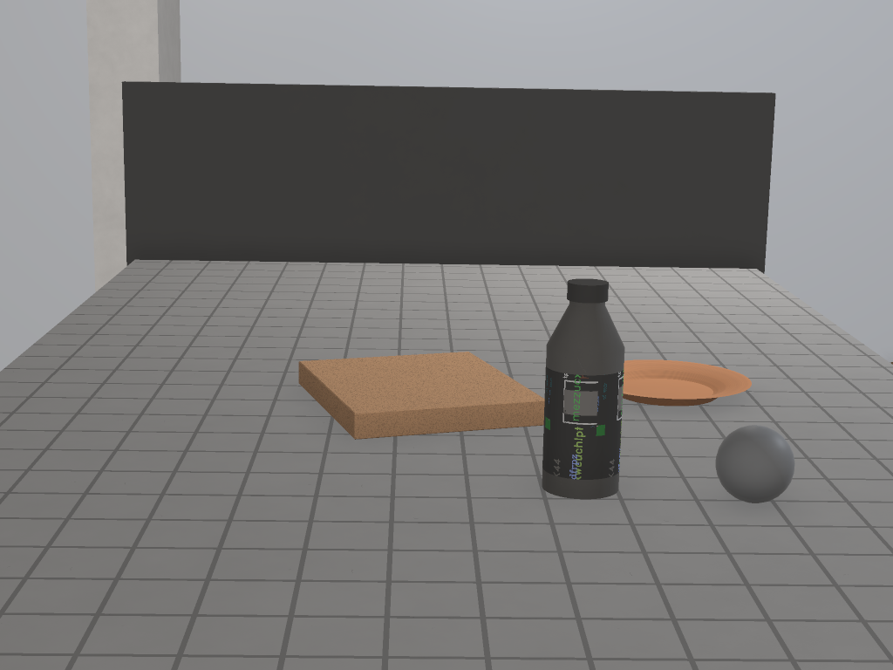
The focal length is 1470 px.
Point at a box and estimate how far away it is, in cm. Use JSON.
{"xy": [419, 394], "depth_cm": 127.8}
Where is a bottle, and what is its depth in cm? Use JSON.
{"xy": [583, 397], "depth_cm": 105.9}
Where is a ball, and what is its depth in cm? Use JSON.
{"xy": [754, 464], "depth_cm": 104.4}
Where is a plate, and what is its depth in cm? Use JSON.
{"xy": [679, 382], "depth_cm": 142.1}
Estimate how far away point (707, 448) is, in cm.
121.1
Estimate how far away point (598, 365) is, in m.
1.05
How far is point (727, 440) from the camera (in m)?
1.06
